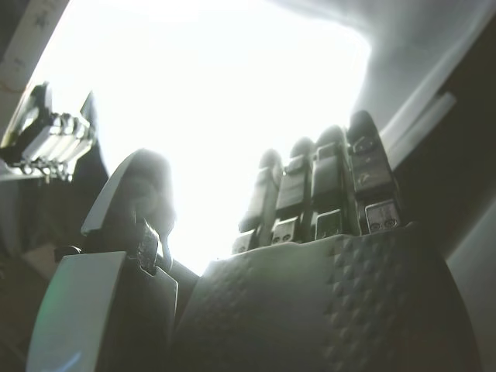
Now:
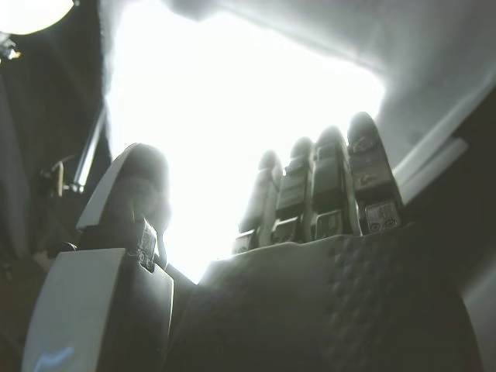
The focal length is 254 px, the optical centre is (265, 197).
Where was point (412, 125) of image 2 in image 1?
[399, 84]
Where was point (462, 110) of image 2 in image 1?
[447, 63]
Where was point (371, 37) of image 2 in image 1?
out of view
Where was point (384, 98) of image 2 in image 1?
[369, 58]
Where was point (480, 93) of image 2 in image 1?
[464, 44]
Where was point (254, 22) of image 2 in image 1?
out of view
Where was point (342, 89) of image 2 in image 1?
[327, 52]
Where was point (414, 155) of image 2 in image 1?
[402, 114]
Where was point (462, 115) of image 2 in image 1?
[447, 68]
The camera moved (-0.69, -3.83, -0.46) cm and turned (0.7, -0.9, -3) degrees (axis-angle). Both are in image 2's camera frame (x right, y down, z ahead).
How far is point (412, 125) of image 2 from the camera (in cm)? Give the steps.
In image 1: (399, 84)
Lens distortion: small
Corrected for the turn = (399, 84) rotated by (-0.7, 0.9, 3) degrees = (409, 94)
Shift in y = 94 - 125 = -31 px
Pixels from centre = 94 - 197 = -103 px
Depth = (focal length · move down - pixels from centre · move ahead) / shift = (254 · (-3.83) - (-103) · (-0.46)) / (-31) = (-972.82 - 47.38) / (-31) = -1020.2 / (-31) = 32.9 cm
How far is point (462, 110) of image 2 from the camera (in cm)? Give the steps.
In image 1: (447, 63)
Lens distortion: small
Corrected for the turn = (447, 63) rotated by (-0.7, 0.9, 3) degrees = (459, 75)
Shift in y = 75 - 110 = -35 px
Pixels from centre = 75 - 197 = -122 px
Depth = (focal length · move down - pixels from centre · move ahead) / shift = (254 · (-3.83) - (-122) · (-0.46)) / (-35) = (-972.82 - 56.12) / (-35) = -1028.94 / (-35) = 29.4 cm
